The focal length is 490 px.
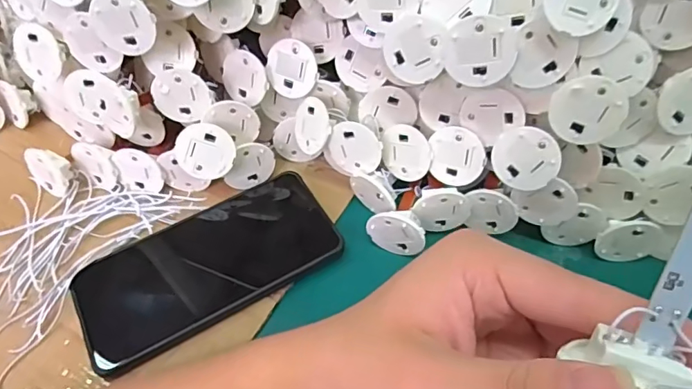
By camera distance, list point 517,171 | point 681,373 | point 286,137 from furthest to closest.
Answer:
1. point 286,137
2. point 517,171
3. point 681,373

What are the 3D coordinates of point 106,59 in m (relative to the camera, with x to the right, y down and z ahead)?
(-0.157, -0.088, 0.319)

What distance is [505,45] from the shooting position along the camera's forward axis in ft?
0.845

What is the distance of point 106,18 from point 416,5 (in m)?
0.185

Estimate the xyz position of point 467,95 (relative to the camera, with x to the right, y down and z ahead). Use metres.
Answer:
(0.075, -0.061, 0.303)

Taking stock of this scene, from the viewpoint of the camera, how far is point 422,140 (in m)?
0.319

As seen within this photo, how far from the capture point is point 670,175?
0.294 m

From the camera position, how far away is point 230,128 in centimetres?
33.7

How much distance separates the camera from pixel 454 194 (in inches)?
12.37

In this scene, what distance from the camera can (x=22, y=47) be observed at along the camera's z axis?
328 millimetres

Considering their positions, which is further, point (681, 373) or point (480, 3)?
point (480, 3)

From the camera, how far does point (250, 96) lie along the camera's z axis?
0.348m

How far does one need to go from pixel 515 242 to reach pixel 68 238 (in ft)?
1.006

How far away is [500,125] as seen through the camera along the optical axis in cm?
30.0

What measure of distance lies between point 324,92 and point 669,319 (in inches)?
10.06

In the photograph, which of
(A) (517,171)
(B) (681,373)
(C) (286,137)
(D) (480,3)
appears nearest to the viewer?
(B) (681,373)

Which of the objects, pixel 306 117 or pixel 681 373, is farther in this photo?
pixel 306 117

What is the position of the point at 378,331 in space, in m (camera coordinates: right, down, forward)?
(0.011, 0.046, 0.163)

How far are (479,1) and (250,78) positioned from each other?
15.9 centimetres

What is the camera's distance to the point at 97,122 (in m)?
0.351

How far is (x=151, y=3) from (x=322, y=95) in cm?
12.2

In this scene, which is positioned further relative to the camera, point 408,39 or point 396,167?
point 396,167

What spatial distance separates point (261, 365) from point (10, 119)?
0.347m
